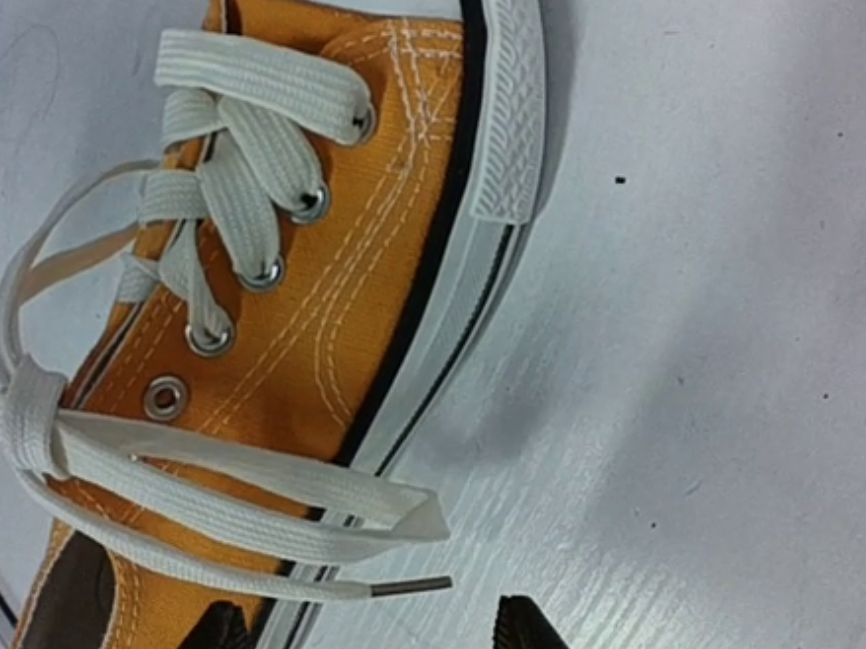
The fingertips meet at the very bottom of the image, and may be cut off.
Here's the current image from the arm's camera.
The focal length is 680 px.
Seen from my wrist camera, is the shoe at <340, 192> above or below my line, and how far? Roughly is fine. Up by 2 inches
